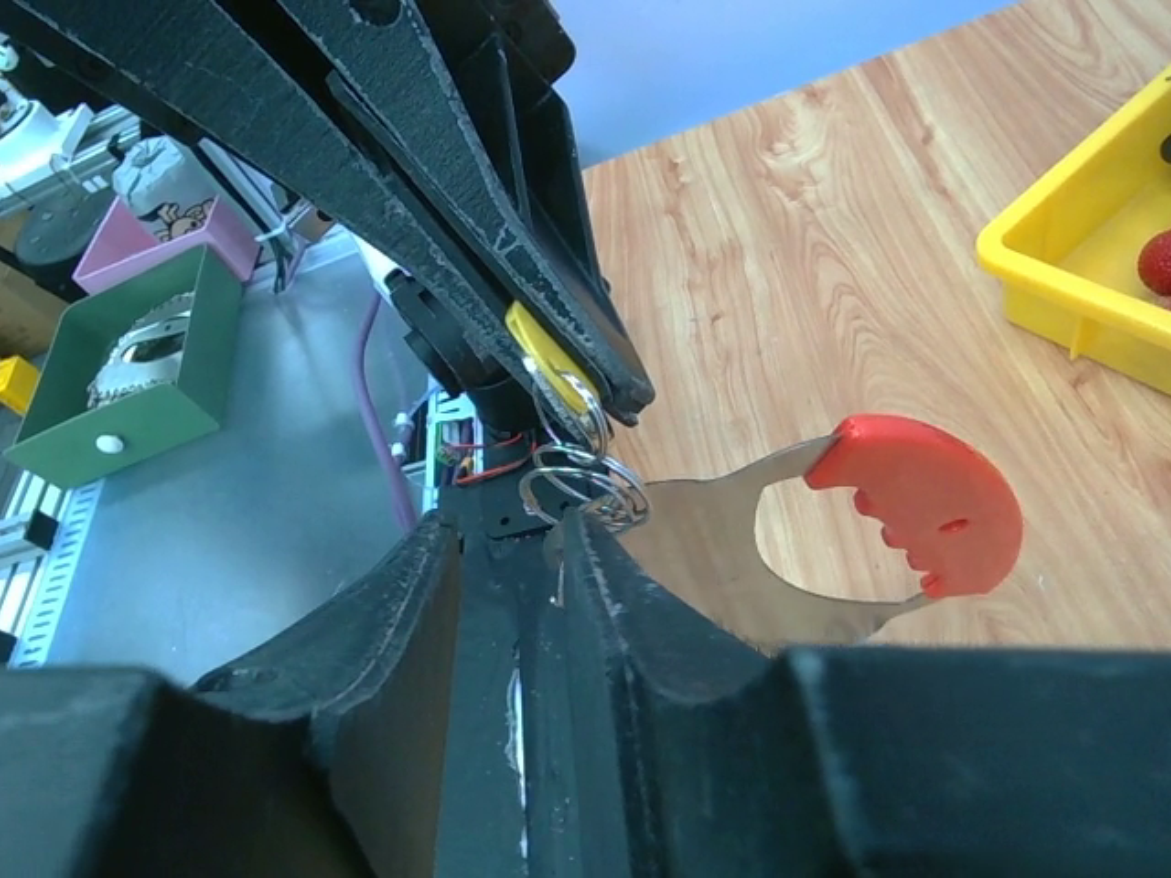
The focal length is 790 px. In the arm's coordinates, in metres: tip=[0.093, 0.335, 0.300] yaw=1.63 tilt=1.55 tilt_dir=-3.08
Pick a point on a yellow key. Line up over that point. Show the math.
Yellow key: pixel (544, 352)
Where the gripper would land: (736, 835)
Gap right in the picture ≈ 0.023 m, after correcting for the viewing angle (in raw pixels, the point is left of the landing spot)
Gap up in the picture ≈ 0.014 m
Picture right, in the arm's axes = (cos(yaw), sin(yaw)) = (cos(1.63), sin(1.63)) = (-0.059, 0.998)
Picture up, in the arm's axes = (-sin(yaw), cos(yaw)) = (-0.998, -0.059)
Move = gap right × picture right + gap up × picture up = 0.023 × (-0.059, 0.998) + 0.014 × (-0.998, -0.059) = (-0.015, 0.022) m
Target = tip + move = (0.093, 0.335) + (-0.015, 0.022) = (0.078, 0.357) m
Distance to move = √((-0.015)² + 0.022²) = 0.027 m
Lined up to begin with (within 0.02 m)? 0.027 ≥ 0.02, so no
